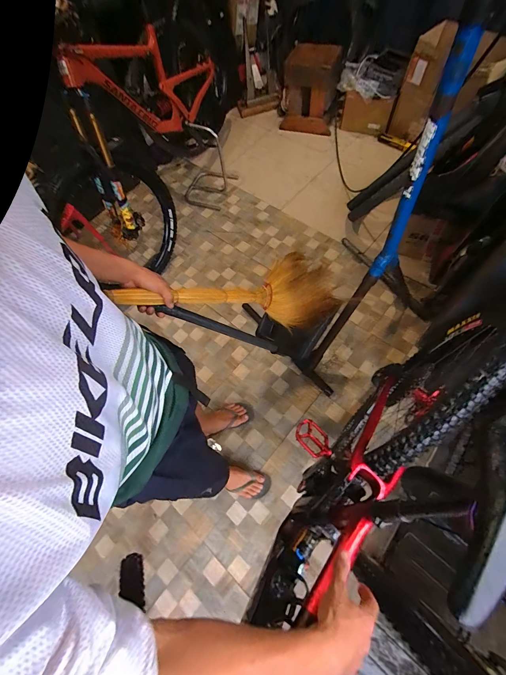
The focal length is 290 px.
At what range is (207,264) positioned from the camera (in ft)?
5.81

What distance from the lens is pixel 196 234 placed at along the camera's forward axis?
1.88m

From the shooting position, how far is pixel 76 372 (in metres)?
0.25

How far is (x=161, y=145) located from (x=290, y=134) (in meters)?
0.97

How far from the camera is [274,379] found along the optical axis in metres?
1.45

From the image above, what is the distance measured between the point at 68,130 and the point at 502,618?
257.6 centimetres

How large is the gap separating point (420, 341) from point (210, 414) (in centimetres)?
105.5

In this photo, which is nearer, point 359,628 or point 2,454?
point 2,454

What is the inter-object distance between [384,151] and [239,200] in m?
1.05

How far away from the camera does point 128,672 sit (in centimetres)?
25.5

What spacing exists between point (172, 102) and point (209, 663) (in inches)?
77.60

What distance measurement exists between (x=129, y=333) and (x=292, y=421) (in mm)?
1106

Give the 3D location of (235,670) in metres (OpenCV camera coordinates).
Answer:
(-0.019, 0.354, 0.310)

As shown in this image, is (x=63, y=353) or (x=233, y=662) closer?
(x=63, y=353)

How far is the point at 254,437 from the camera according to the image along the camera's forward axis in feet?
4.36

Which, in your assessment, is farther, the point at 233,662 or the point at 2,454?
the point at 233,662

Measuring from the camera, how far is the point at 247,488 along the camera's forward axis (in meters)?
1.23

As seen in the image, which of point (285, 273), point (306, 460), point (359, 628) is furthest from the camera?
point (306, 460)

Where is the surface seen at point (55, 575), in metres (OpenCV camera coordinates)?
(-0.133, 0.160, 0.196)

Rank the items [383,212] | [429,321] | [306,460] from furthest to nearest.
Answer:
[383,212]
[429,321]
[306,460]

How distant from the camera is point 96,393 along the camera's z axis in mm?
272

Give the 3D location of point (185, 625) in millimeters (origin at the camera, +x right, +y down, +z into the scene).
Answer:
(-78, 336, 340)

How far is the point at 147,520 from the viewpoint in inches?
48.86
